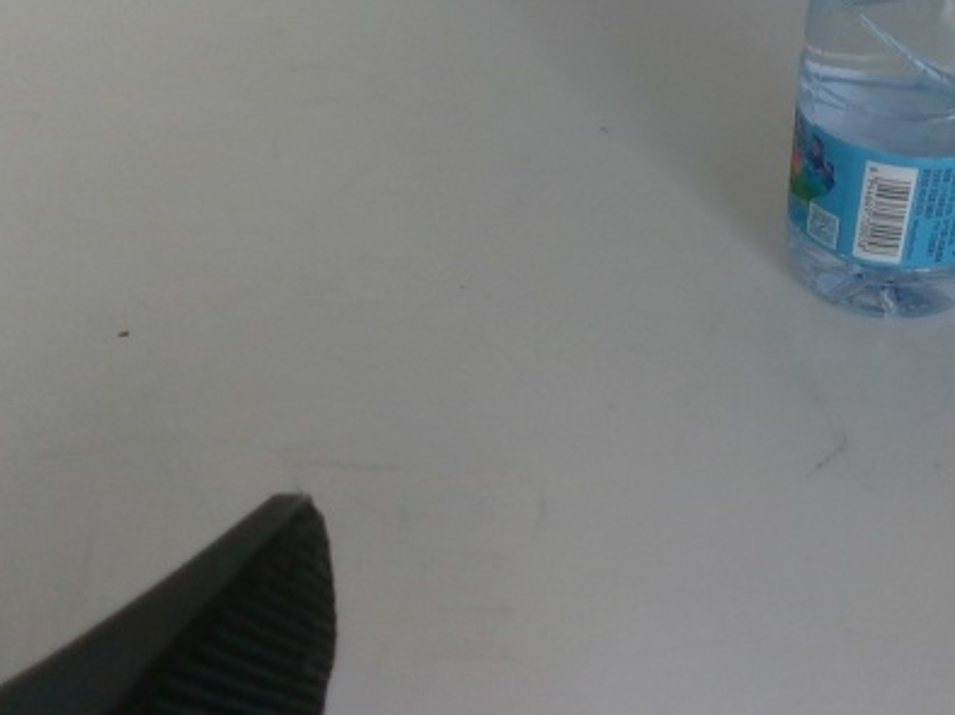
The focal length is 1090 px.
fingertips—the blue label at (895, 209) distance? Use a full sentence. Right now, the blue label at (895, 209) is 211 millimeters from the gripper tips.
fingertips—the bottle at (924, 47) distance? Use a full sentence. Right now, the bottle at (924, 47) is 208 millimeters from the gripper tips.
